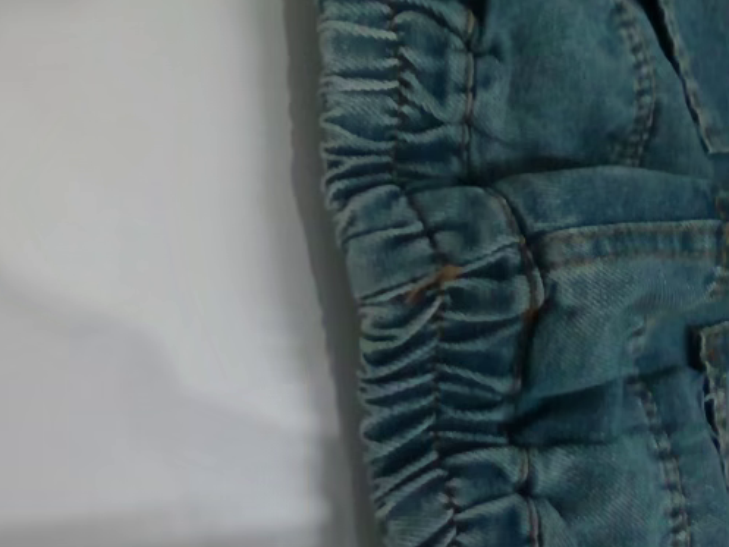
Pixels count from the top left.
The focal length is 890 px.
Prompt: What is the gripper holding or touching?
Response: No gripper is visible.

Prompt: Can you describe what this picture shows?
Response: A close-up of a denim garment with a gathered elastic waistband, lying next to a plain whitish-grey area.

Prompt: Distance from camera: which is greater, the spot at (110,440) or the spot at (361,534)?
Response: The spot at (361,534).

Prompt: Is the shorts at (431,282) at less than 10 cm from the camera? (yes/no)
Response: No.

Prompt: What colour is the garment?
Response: The garment is a faded blue.

